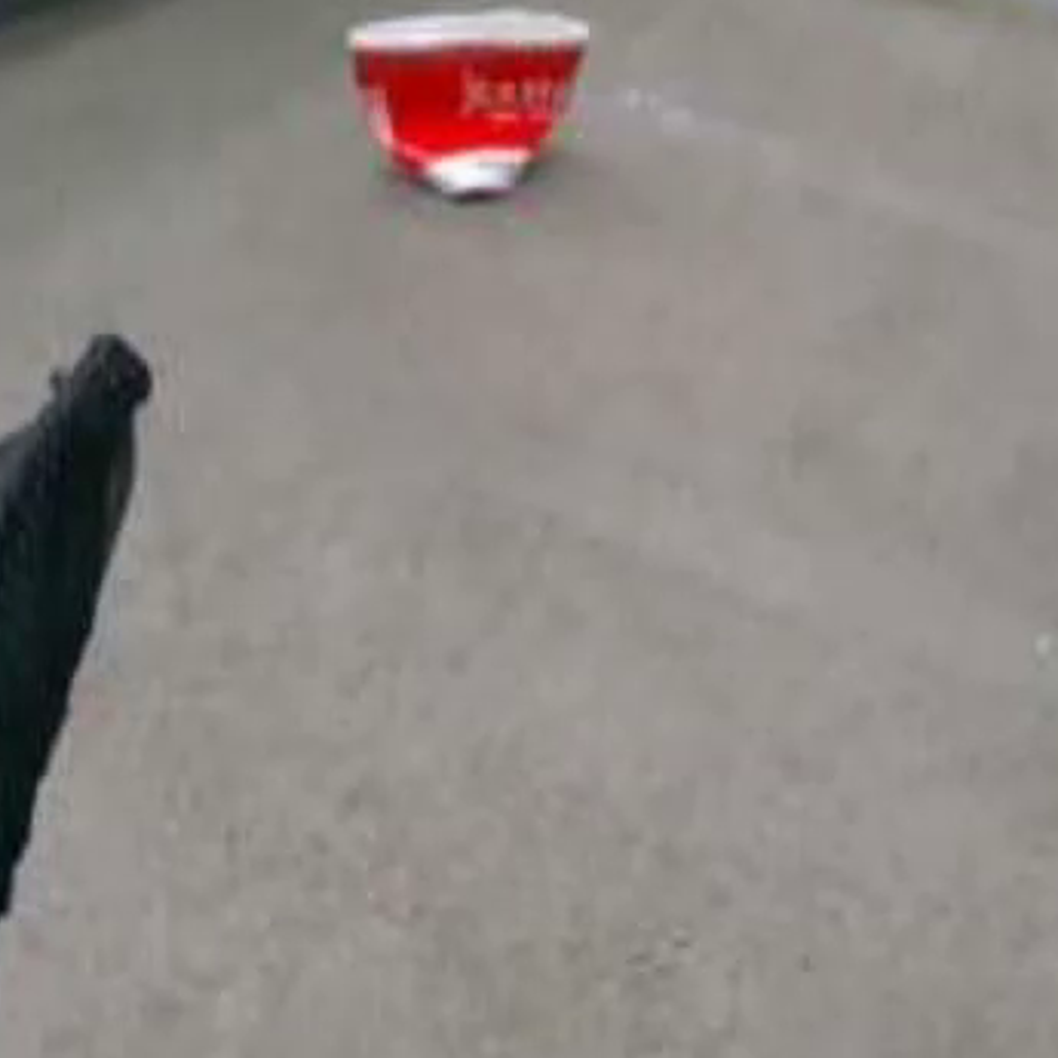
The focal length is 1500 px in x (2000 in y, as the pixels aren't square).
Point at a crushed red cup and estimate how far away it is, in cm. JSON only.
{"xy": [467, 99], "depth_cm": 99.0}
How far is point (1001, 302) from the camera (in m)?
0.95
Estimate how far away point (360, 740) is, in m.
0.62
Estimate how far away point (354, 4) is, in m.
1.25
